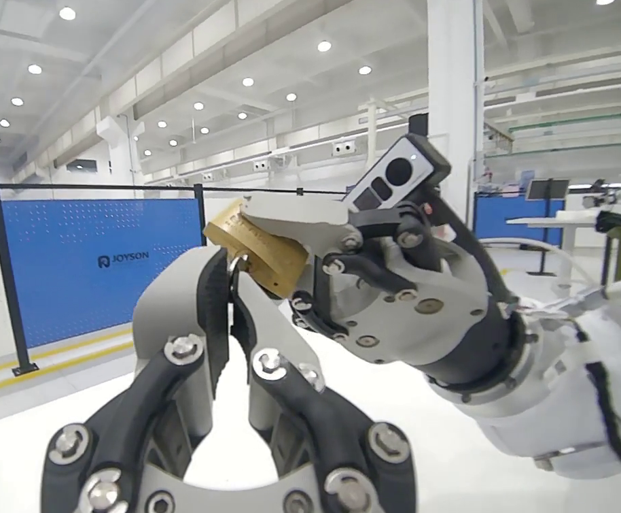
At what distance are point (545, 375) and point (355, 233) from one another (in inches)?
5.16

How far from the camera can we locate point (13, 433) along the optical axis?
0.343 metres

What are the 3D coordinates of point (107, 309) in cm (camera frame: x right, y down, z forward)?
(-138.6, 36.1, 199.1)

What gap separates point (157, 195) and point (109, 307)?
3.012ft

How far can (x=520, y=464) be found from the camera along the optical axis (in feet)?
1.272

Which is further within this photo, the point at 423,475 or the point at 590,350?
the point at 423,475

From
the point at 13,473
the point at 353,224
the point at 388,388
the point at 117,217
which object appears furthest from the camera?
the point at 117,217

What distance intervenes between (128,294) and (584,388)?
2416 millimetres

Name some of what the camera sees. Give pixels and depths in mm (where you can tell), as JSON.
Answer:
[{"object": "lock", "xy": [265, 251], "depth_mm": 142}, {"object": "key", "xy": [236, 269]}]

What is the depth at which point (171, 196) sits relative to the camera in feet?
8.085

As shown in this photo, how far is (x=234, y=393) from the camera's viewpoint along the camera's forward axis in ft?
1.609

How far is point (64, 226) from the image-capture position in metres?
1.756

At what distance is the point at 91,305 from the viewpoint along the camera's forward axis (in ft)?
6.232

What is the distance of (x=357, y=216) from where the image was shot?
0.154 metres

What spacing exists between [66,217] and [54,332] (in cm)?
73.1

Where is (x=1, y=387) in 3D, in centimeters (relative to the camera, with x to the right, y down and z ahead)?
(-161.8, 69.1, 134.9)

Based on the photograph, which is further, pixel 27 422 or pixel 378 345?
pixel 27 422

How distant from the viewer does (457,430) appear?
44.0cm
